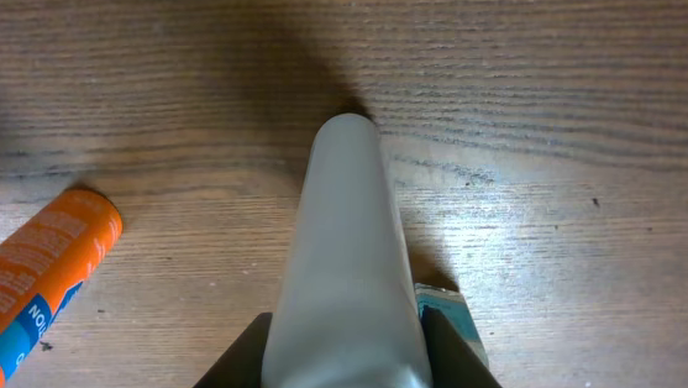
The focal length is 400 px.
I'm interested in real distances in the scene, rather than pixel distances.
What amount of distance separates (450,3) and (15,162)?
0.553 ft

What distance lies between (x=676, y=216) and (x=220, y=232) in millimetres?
191

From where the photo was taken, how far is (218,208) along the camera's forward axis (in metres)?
0.161

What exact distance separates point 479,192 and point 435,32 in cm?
6.5

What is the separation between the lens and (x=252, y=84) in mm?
138

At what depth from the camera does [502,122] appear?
0.482ft

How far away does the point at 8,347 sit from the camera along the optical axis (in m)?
0.104

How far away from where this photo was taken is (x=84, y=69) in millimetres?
133

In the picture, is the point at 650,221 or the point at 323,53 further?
the point at 650,221

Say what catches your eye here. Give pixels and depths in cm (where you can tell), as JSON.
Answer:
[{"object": "white tube", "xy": [342, 239]}, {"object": "orange tube", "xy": [16, 294], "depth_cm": 11.2}]

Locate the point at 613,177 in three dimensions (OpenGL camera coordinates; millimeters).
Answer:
(106, 7, -159)

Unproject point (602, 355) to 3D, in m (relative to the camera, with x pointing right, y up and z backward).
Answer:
(0.134, -0.084, -0.212)

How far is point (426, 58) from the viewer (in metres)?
0.135

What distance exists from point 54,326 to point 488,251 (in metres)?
0.209

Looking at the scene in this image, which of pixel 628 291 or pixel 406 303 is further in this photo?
pixel 628 291

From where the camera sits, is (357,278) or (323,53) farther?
(323,53)

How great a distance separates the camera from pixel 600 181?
6.31 inches

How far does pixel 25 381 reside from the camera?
211 millimetres
